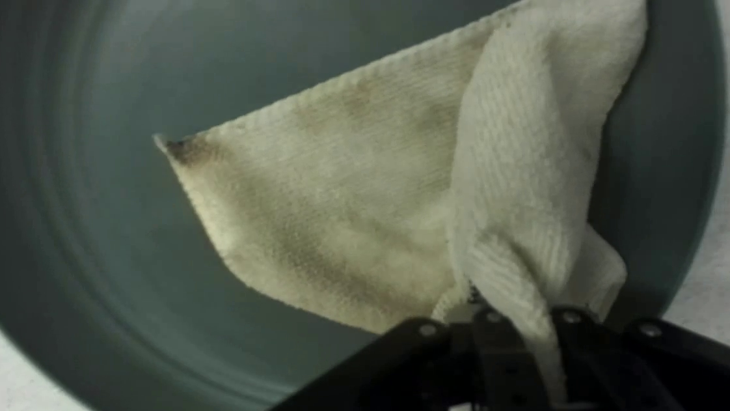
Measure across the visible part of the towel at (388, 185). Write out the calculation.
True size ≈ 15.0 cm
Endpoints: (171, 167), (589, 202)
Size in pixels = sqrt((589 - 171)^2 + (202 - 167)^2) = 419 px
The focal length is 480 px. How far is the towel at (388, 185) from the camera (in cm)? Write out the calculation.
Distance = focal length * true size / size in pixels = 480 * 15.0 / 419 = 17.2 cm
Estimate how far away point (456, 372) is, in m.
0.12
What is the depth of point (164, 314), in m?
0.21
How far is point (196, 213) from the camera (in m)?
0.19
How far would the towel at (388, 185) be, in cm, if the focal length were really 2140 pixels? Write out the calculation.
Distance = focal length * true size / size in pixels = 2140 * 15.0 / 419 = 76.6 cm
